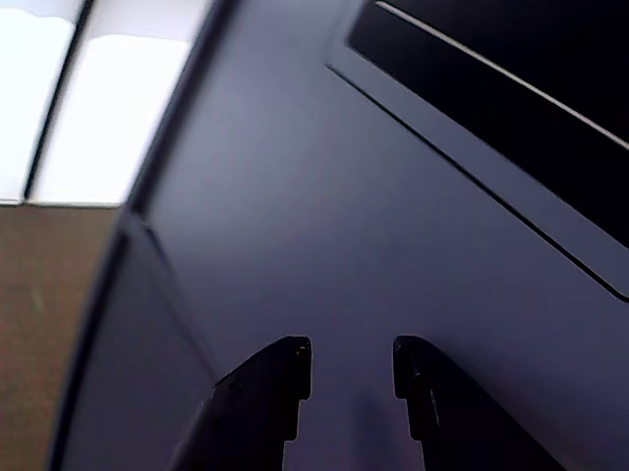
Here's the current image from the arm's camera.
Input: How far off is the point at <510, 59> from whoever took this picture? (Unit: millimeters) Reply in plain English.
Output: Its depth is about 128 millimetres.
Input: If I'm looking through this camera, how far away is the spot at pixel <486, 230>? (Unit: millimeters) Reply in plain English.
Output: Maybe 129 millimetres.
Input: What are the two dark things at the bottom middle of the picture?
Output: They are the two black fingers of the gripper.
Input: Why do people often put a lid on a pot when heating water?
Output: A lid keeps the heat in, so the water boils sooner.
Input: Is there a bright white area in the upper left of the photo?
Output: Yes, the upper left corner has a bright white area.
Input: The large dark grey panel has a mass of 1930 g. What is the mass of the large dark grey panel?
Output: 1930 g.
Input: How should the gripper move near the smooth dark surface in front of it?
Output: Slowly and gently, to avoid scratching it.
